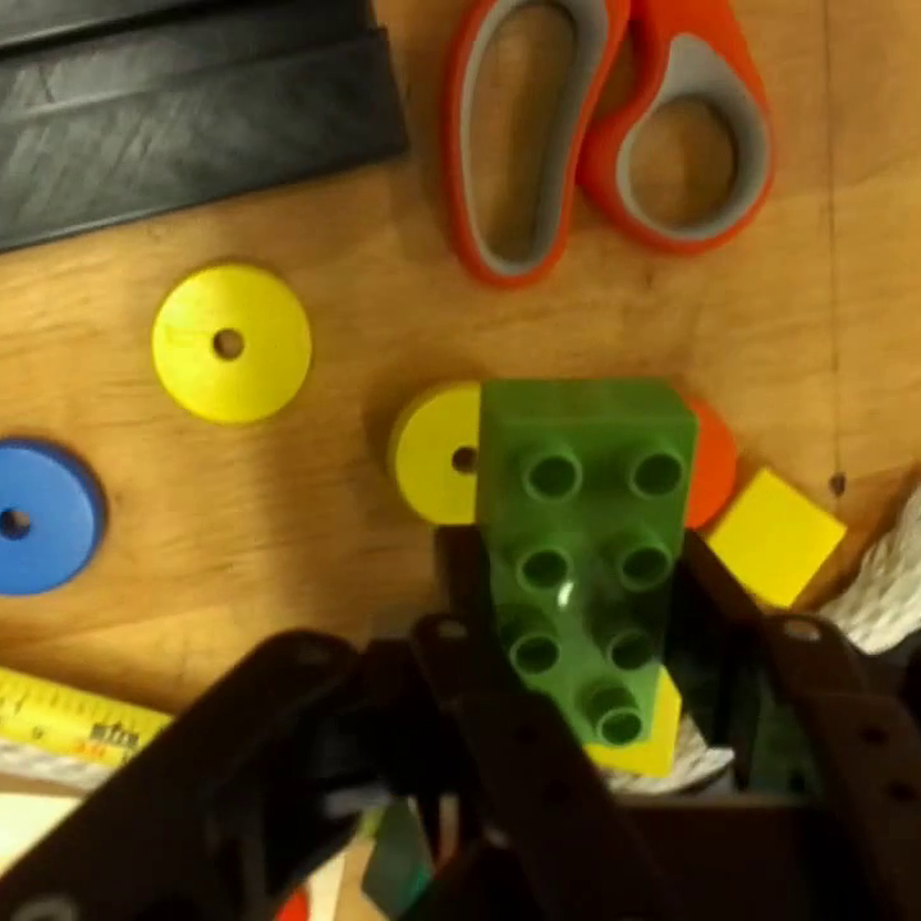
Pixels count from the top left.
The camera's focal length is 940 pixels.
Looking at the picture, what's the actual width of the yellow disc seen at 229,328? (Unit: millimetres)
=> 36
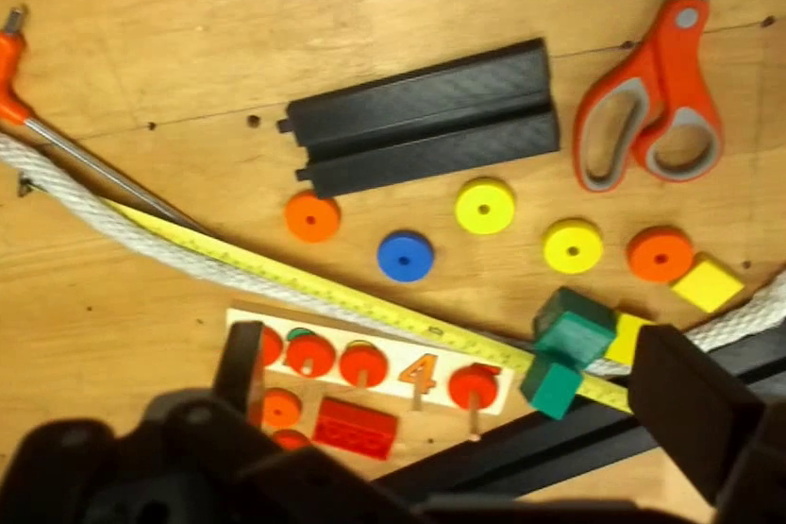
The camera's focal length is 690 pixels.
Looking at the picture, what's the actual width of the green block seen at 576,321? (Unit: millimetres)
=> 50
